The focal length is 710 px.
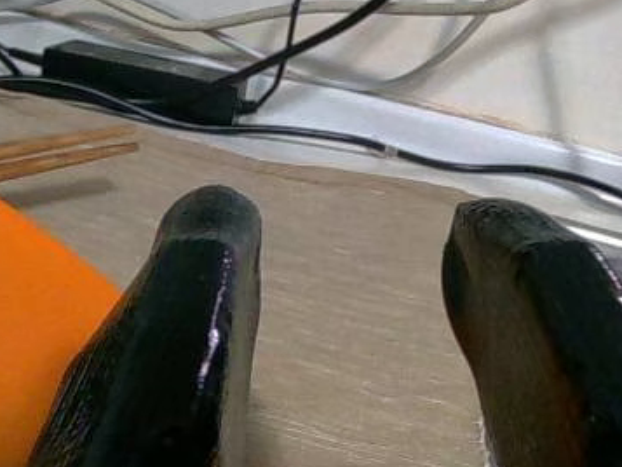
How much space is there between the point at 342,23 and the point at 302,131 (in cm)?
8.3

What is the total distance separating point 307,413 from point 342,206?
0.18 metres

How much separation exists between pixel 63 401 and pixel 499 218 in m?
0.06

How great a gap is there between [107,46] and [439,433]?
410 mm

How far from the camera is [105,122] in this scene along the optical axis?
42.8 cm

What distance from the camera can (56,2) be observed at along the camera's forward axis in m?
0.52

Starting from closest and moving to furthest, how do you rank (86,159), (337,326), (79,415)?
(79,415) → (337,326) → (86,159)

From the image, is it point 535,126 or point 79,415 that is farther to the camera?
point 535,126

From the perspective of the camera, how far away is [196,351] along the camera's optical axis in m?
0.06

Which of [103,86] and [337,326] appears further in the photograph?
[103,86]

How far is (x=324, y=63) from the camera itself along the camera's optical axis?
0.51m

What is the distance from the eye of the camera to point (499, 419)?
87mm

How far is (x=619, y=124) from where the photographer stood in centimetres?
48.8

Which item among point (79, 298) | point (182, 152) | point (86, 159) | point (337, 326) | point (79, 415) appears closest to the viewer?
point (79, 415)

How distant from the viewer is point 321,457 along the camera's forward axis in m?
0.19

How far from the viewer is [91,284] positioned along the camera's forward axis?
22.4 centimetres

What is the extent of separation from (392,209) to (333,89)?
16.7 centimetres

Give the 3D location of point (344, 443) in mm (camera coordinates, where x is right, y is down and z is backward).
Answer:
(9, 57, -197)

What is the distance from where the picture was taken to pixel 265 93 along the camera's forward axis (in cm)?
47.4

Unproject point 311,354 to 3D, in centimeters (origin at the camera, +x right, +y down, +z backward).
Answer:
(0.0, 3.9, -23.5)

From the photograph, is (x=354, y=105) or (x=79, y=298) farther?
(x=354, y=105)

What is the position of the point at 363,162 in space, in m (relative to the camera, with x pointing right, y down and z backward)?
(0.036, -0.049, -0.472)

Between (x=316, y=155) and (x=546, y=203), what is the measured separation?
0.16 meters
